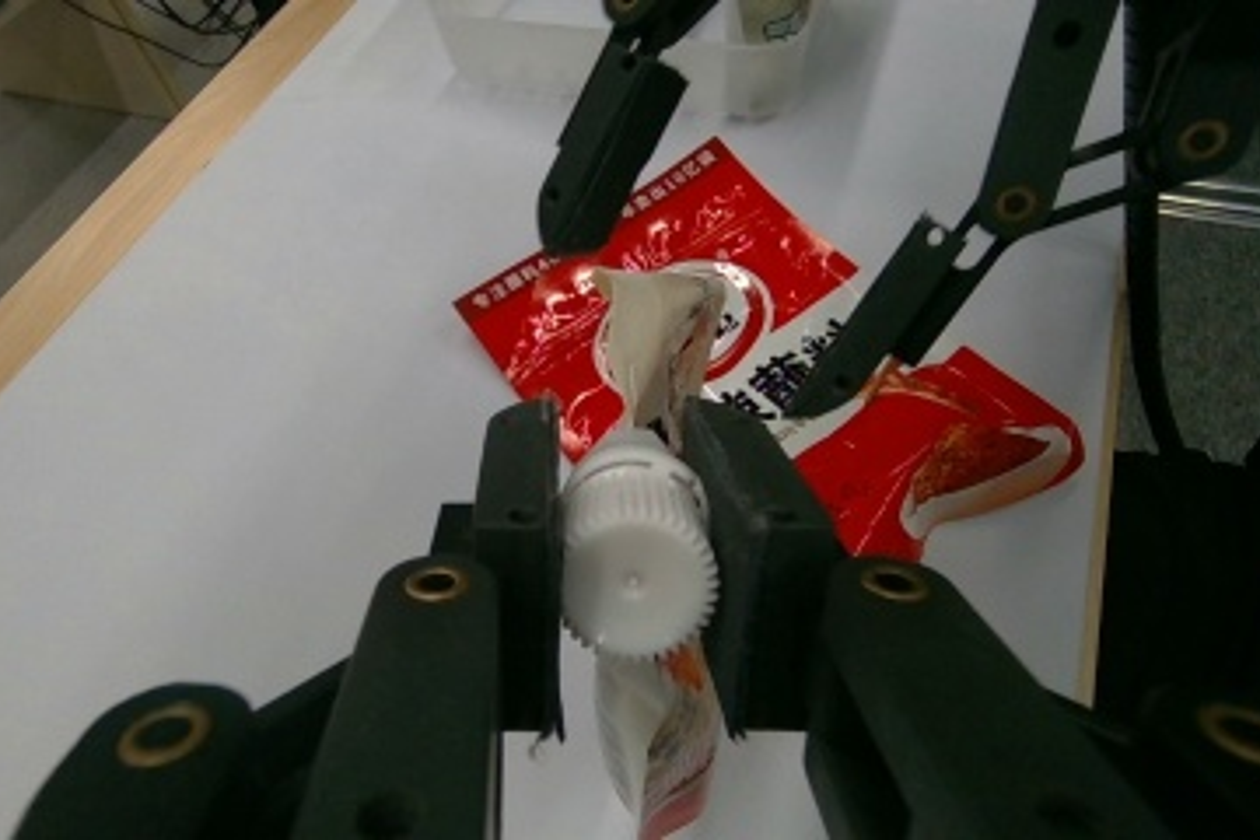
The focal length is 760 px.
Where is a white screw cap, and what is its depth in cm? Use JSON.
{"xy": [638, 554], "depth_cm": 8.6}
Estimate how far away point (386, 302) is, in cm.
38.8
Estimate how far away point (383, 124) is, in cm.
46.9
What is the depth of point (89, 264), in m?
0.474
